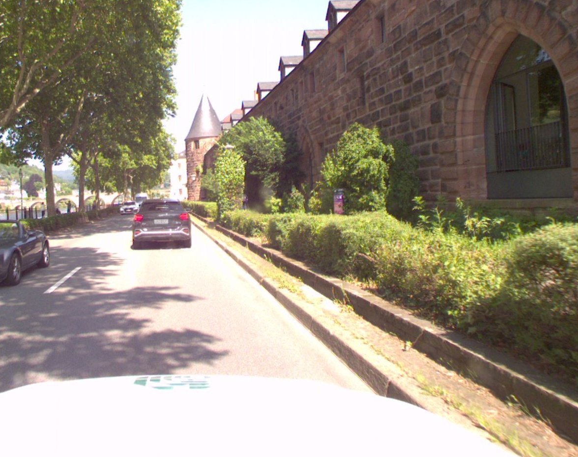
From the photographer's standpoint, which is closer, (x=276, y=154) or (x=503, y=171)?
(x=503, y=171)

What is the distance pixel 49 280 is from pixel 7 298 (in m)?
1.54

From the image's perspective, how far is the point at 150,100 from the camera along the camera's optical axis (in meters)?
33.8

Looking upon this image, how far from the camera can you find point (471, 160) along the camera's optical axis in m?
15.5

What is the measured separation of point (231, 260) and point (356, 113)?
12901mm

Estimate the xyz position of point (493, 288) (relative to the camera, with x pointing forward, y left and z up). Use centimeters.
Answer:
(398, -140, -41)

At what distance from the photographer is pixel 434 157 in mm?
16749

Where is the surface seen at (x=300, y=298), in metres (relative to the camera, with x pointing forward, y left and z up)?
(6.51, -0.09, -0.89)

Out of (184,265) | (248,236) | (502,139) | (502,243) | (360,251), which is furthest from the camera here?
(502,139)

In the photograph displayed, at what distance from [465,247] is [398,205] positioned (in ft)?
37.8

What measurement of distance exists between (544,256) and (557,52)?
10298 mm

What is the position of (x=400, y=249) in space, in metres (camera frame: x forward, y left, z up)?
(5.56, -1.10, -0.20)

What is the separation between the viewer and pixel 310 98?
27775 mm

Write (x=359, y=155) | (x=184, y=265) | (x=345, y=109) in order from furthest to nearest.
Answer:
(x=345, y=109)
(x=359, y=155)
(x=184, y=265)

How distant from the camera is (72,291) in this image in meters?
7.26

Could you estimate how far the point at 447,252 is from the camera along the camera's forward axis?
16.0ft

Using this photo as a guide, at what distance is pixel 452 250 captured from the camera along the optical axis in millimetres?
4808

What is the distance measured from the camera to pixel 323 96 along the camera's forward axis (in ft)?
84.6

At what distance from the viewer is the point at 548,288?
339cm

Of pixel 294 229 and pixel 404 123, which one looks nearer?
pixel 294 229

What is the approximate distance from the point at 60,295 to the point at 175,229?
643 cm

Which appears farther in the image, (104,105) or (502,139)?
(104,105)

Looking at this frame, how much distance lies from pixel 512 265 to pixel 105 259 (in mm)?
9540
